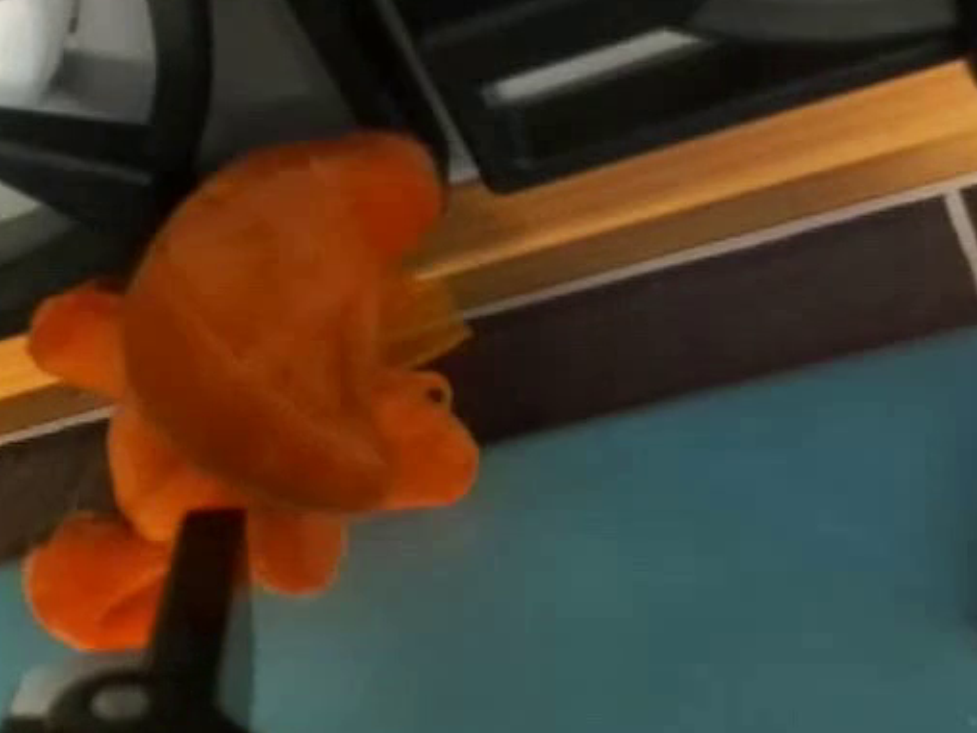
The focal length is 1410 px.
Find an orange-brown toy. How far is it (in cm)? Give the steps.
Pixel: (270, 331)
Edge pixels: (199, 189), (265, 586)
Apparent span = sqrt((265 - 199)^2 + (586 - 189)^2) = 402 px
Actual span: about 5.0 cm
Depth = focal length * actual span / apparent span = 1410 * 5.0 / 402 = 17.5 cm
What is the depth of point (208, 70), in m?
0.169
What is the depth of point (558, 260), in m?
0.237
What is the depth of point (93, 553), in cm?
18.1
